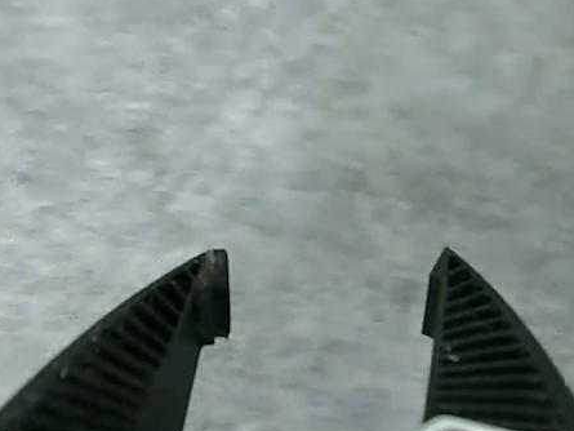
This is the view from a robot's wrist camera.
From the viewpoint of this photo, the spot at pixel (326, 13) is one hundred fifty-three millimetres away.
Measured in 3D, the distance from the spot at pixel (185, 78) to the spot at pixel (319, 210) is fifty-five millimetres.
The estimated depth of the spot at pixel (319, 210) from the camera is one hundred seventy-four millimetres.
